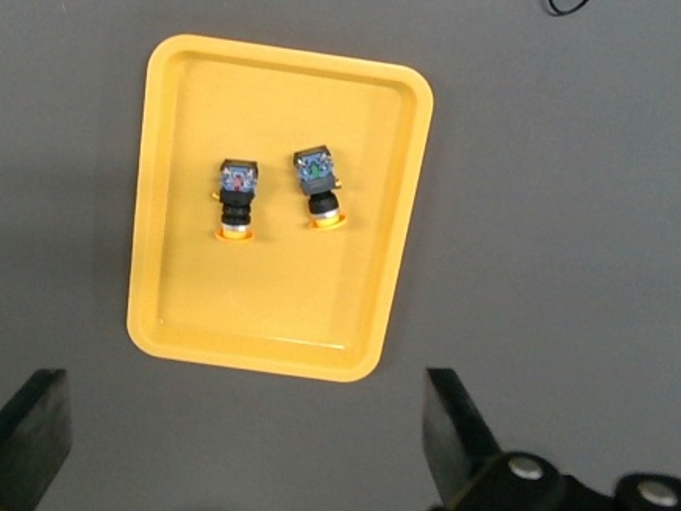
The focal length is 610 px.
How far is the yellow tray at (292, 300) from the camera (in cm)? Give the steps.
True size ≈ 33.2 cm
Opposite edges: (249, 368), (295, 51)
Apparent size = sqrt((295 - 249)^2 + (368 - 51)^2) = 320 px
Depth = focal length * true size / apparent size = 610 * 33.2 / 320 = 63.3 cm
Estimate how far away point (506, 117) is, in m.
0.59
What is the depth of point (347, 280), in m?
0.64
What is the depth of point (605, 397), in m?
0.67
